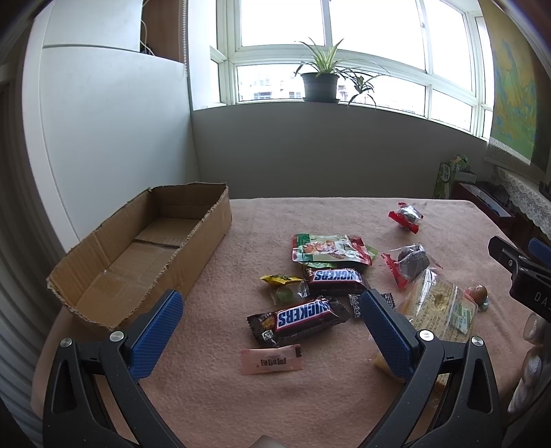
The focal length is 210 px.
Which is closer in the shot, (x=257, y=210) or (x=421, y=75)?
(x=257, y=210)

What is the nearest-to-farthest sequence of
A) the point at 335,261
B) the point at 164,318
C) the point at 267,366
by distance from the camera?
the point at 164,318, the point at 267,366, the point at 335,261

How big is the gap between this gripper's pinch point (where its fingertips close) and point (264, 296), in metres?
0.089

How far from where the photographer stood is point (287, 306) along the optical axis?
0.621 ft

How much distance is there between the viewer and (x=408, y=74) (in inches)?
41.31

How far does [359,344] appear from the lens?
6.12 inches

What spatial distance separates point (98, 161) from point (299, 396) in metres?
0.452

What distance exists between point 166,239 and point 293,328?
0.236 metres

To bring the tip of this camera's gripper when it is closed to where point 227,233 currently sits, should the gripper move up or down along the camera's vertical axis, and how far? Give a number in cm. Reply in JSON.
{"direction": "up", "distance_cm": 2.8}

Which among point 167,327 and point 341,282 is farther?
point 341,282

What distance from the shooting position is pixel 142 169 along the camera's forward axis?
433 mm

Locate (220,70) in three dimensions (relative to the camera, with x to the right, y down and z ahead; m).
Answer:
(-0.344, -1.067, 1.101)

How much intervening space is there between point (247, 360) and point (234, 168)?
74.9cm

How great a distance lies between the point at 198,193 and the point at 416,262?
0.327m

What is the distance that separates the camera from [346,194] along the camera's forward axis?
0.848 metres

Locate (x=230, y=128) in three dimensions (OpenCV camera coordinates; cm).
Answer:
(-15.3, -37.4, 71.7)

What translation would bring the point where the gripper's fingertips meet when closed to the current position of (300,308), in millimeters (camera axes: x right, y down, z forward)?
(25, 35, 44)

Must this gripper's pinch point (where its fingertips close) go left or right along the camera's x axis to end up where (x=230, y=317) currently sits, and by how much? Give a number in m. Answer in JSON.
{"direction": "left", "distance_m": 0.039}

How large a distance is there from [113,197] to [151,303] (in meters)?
0.317

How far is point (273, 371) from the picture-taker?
0.142 metres

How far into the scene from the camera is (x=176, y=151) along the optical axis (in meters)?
0.605

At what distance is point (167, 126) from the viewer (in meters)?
0.531

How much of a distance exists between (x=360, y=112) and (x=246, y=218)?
65.4cm

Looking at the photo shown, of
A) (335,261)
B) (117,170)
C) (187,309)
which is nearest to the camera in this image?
(187,309)

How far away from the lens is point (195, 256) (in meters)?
0.216

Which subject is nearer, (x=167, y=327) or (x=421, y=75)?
(x=167, y=327)

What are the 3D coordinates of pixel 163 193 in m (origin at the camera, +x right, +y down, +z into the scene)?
(-0.192, -0.063, 0.336)
